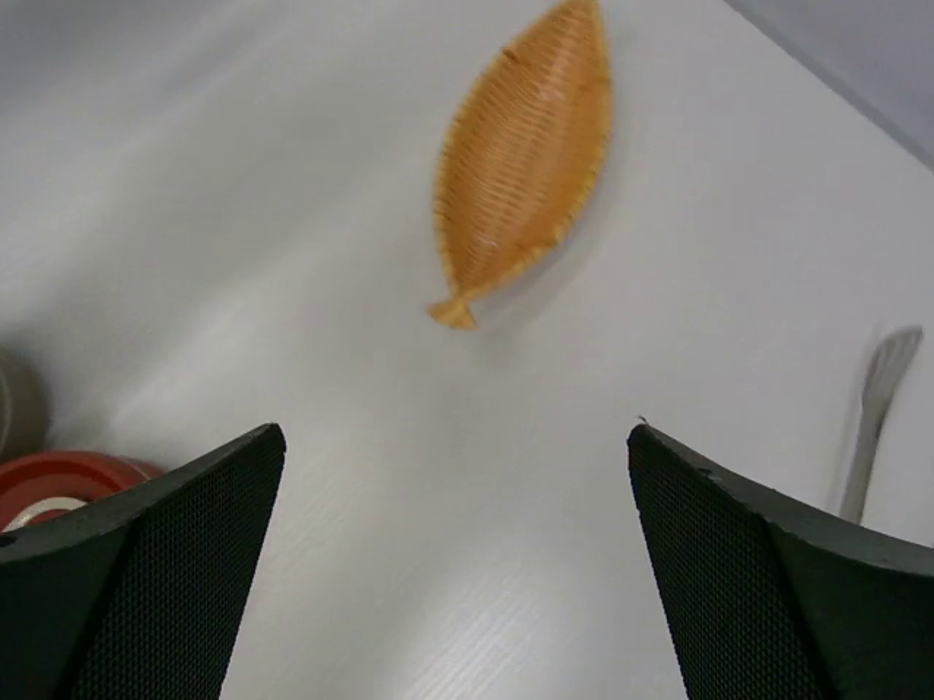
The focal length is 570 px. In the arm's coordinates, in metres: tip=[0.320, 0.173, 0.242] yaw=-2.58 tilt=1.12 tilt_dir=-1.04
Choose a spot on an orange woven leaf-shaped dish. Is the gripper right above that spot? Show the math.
Orange woven leaf-shaped dish: at (529, 161)
Where the gripper would land: (436, 472)
Offset right in the picture ≈ 0.062 m
Offset up in the picture ≈ 0.217 m
Picture right, in the arm's axes = (cos(yaw), sin(yaw)) = (cos(-2.58), sin(-2.58)) = (-0.846, -0.533)
Picture up, in the arm's axes = (-sin(yaw), cos(yaw)) = (0.533, -0.846)
Move = offset right × picture right + offset up × picture up = 0.062 × (-0.846, -0.533) + 0.217 × (0.533, -0.846) = (0.063, -0.217) m
Target = tip + move = (0.320, 0.173) + (0.063, -0.217) = (0.383, -0.044) m
Distance to move = √(0.063² + (-0.217)²) = 0.226 m
Lined up (within 0.02 m)? 0.226 ≥ 0.02, so no
